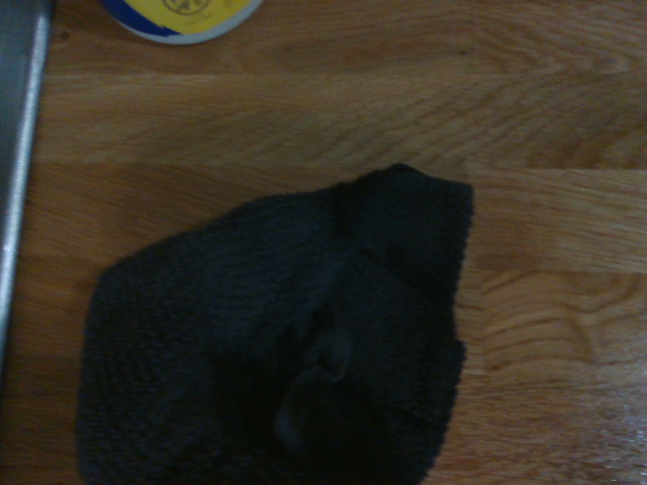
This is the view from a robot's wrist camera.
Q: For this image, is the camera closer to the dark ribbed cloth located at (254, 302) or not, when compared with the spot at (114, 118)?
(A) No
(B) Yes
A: (B)
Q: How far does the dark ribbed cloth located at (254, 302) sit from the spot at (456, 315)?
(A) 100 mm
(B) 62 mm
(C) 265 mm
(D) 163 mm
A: (A)
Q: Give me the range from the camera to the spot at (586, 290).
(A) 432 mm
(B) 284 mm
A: (B)
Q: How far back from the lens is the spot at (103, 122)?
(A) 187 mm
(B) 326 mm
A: (B)
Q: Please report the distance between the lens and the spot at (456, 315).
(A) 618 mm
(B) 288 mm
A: (B)
